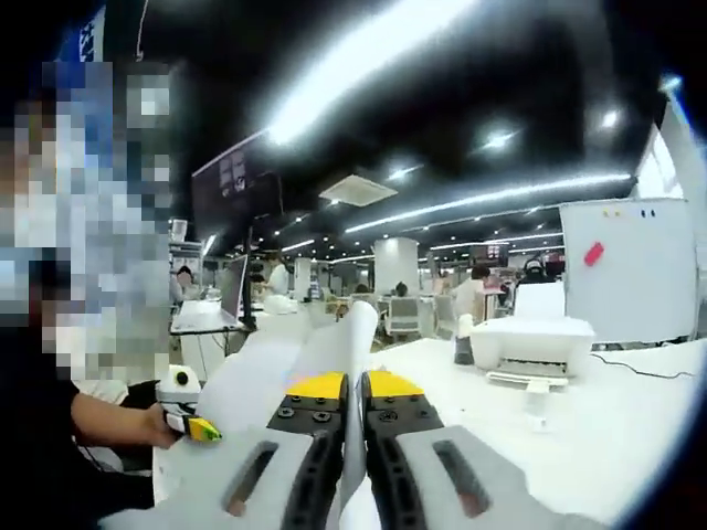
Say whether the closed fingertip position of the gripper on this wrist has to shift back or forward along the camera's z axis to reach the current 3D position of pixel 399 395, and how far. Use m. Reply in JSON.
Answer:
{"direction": "back", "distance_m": 0.043}

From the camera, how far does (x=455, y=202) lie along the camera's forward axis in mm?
3986

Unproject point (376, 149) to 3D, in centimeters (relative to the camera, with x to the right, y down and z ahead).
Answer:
(29.3, -159.5, 281.4)

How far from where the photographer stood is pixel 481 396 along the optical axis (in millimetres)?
462

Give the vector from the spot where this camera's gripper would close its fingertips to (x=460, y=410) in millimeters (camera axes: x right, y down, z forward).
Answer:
(231, 269, 292)

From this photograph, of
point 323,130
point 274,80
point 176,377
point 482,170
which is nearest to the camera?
point 176,377

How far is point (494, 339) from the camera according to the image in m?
0.604

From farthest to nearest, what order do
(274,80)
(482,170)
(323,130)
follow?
(482,170)
(323,130)
(274,80)

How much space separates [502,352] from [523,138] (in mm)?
3051

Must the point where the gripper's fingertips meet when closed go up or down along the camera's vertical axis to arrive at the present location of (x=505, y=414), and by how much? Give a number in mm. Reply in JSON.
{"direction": "down", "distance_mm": 264}

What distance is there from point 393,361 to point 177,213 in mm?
5443

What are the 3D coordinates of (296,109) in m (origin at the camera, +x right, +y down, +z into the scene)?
(-0.532, -1.468, 1.734)

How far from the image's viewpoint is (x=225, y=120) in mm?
1958

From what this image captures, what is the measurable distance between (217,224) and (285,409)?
985 millimetres

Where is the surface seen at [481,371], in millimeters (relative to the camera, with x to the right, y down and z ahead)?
(418, 340, 630)

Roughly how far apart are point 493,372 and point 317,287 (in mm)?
4777

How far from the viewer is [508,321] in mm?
699

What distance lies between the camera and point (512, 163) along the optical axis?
270.6 cm

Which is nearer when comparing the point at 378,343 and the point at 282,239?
the point at 378,343

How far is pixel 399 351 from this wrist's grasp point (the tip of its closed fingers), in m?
0.893

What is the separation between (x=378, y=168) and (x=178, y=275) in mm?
3534

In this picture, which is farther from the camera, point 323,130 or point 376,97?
point 323,130

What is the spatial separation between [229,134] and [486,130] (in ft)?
10.430

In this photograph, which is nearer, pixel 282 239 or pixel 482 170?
pixel 482 170

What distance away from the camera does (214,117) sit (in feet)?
6.094

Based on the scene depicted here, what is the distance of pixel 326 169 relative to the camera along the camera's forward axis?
129.31 inches

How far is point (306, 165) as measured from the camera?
313.1 cm
